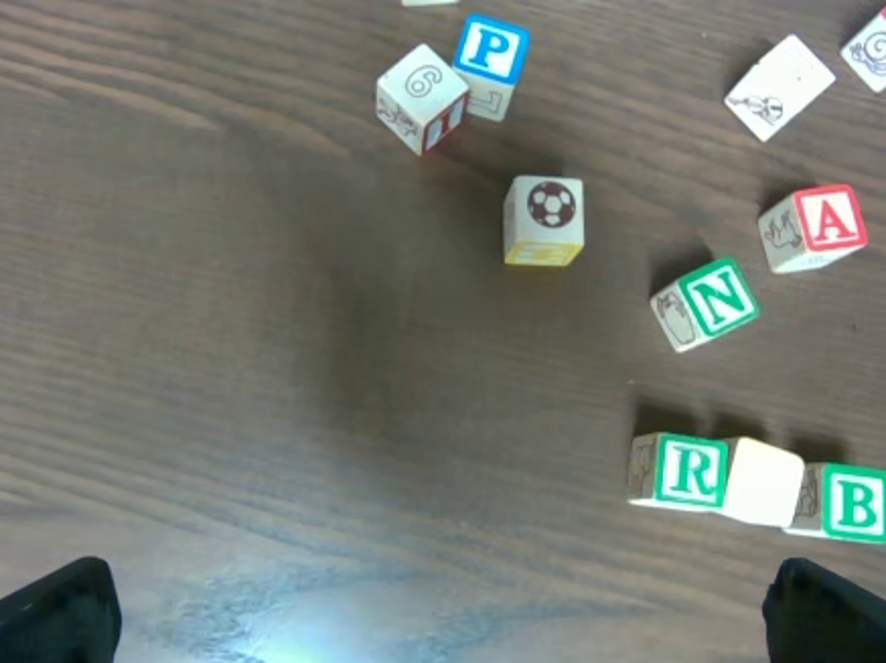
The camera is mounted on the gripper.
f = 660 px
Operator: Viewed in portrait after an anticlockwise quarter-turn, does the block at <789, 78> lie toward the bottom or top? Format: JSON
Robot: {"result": "top"}
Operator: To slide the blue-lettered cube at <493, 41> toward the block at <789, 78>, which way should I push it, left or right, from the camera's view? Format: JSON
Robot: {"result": "right"}
